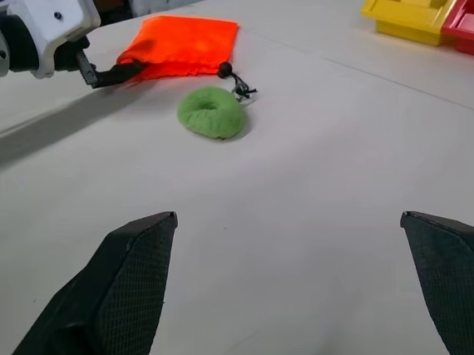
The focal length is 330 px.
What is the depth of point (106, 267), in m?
0.065
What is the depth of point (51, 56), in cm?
28.6
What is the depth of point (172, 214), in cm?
9.9
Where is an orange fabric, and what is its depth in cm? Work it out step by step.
Position in the image: (181, 46)
Edges: (124, 50), (234, 40)
Apparent size = √((234 - 124)² + (50 - 40)²) = 110 px
True size ≈ 15.0 cm
Distance from the camera = focal length × true size / apparent size = 330 × 15.0 / 110 = 45.0 cm
